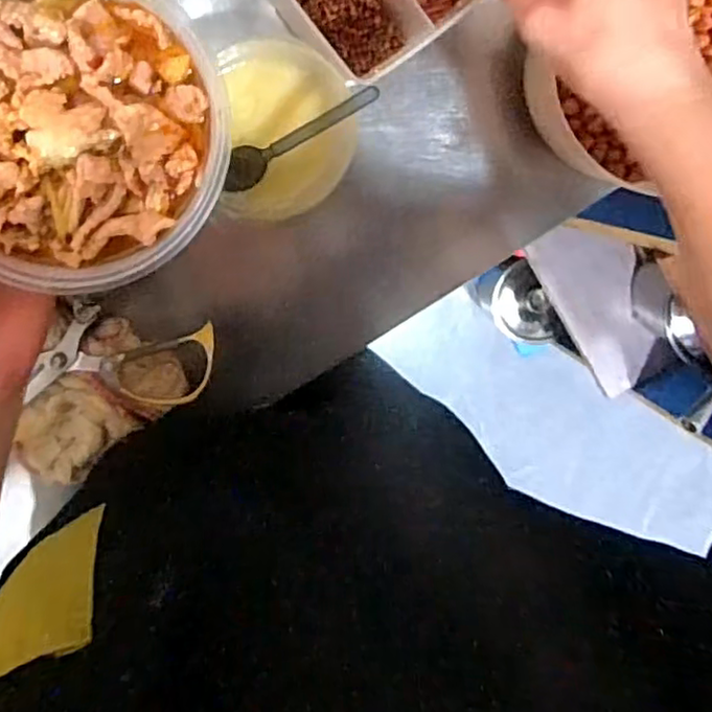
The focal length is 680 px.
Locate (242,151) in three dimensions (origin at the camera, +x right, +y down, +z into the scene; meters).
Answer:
(-0.076, -0.136, 0.424)

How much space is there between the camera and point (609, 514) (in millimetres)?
1435

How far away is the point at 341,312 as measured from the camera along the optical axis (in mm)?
520

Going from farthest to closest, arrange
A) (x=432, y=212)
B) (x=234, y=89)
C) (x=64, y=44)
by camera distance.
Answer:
(x=432, y=212), (x=234, y=89), (x=64, y=44)

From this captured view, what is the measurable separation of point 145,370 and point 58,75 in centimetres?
23.8

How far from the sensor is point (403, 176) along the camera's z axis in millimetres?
493

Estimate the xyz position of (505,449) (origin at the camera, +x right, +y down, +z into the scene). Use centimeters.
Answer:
(26.4, 15.5, 138.8)

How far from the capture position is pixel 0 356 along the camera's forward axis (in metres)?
0.303

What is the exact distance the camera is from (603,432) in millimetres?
1411

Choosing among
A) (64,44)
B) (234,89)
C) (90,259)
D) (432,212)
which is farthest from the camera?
(432,212)

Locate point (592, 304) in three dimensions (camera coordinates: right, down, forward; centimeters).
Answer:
(32.6, -8.5, 103.3)

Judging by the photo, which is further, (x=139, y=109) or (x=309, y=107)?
(x=309, y=107)

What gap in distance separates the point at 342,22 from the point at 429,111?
0.092m

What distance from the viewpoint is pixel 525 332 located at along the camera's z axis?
1.268m

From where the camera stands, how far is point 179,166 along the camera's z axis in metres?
0.295

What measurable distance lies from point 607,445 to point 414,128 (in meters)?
1.072

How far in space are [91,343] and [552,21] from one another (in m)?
0.346

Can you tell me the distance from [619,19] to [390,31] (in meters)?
0.168

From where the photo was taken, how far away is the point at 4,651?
26.4 cm

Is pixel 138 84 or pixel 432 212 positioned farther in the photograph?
pixel 432 212

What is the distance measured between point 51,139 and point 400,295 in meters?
0.305

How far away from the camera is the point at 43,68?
0.264 metres

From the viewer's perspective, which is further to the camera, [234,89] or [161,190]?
[234,89]
